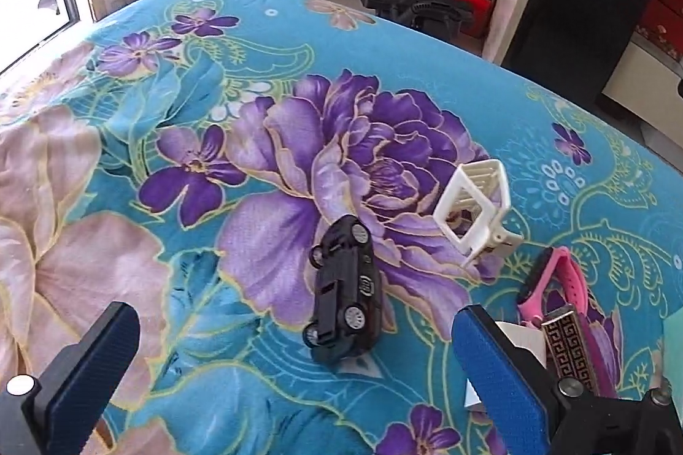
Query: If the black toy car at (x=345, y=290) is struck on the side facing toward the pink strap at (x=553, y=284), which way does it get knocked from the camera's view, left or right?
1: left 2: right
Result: 1
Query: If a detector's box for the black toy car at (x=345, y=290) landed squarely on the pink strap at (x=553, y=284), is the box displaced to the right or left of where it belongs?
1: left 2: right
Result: 2
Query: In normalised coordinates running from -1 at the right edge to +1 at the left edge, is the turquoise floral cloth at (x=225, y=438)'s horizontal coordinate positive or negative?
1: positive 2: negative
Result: 1
